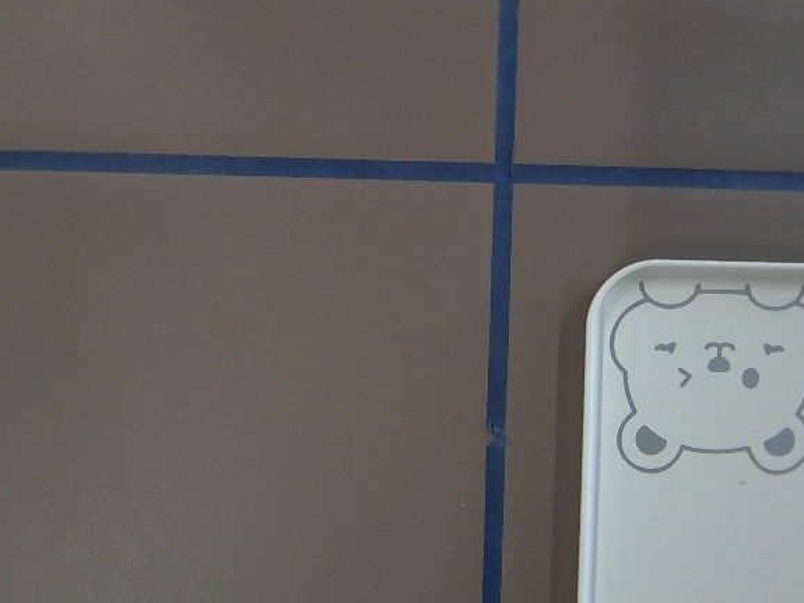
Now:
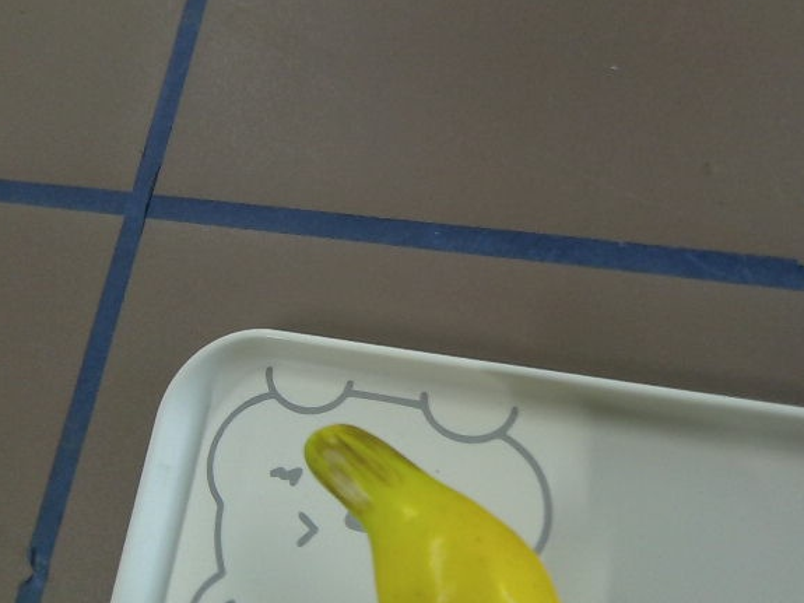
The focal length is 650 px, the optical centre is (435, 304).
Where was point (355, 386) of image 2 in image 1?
[702, 287]
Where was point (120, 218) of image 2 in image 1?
[491, 185]
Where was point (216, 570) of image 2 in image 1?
[630, 410]
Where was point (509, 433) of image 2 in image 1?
[801, 301]
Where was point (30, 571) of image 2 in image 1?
[492, 438]
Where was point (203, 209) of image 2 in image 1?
[558, 172]
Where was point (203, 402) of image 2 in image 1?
[601, 311]
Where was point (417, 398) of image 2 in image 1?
[743, 288]
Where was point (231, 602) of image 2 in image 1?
[644, 426]
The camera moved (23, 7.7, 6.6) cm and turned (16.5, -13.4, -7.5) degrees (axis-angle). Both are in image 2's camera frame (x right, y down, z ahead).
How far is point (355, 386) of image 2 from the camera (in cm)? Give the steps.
Same point in image 1: (702, 287)
Lens distortion: small
Without the rotation = (702, 287) rotated by (-16.5, 13.4, 7.5) degrees = (908, 544)
Shift in x = 908 - 355 = 553 px
Pixels from centre = 908 - 435 = 473 px
Depth = (focal length * move right - pixels from centre * move ahead) / shift = (650 * 23 - 473 * 6.6) / 553 = (14950 - 3121.8) / 553 = 11828.2 / 553 = 21.4 cm
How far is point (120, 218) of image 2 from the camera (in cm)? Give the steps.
Same point in image 1: (491, 185)
Lens distortion: small
Without the rotation = (491, 185) rotated by (-16.5, 13.4, 7.5) degrees = (653, 392)
Shift in x = 653 - 120 = 533 px
Pixels from centre = 653 - 435 = 218 px
Depth = (focal length * move right - pixels from centre * move ahead) / shift = (650 * 23 - 218 * 6.6) / 533 = (14950 - 1438.8) / 533 = 13511.2 / 533 = 25.3 cm
